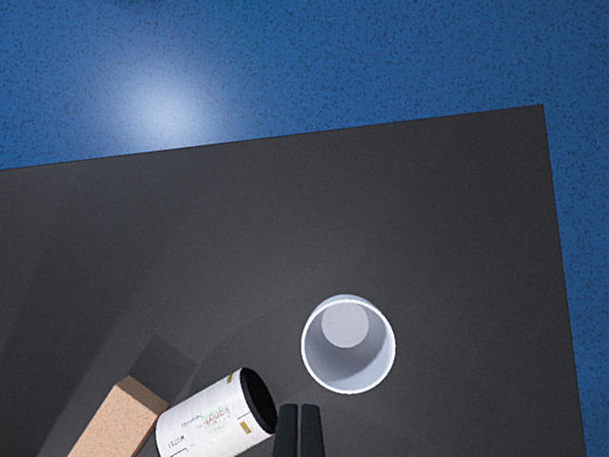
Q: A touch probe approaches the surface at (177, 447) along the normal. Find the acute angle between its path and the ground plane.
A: 80 degrees
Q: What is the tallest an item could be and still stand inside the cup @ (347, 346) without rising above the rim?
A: 3.9 inches
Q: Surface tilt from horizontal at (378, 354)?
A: 84 degrees
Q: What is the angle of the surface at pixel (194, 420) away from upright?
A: 56 degrees
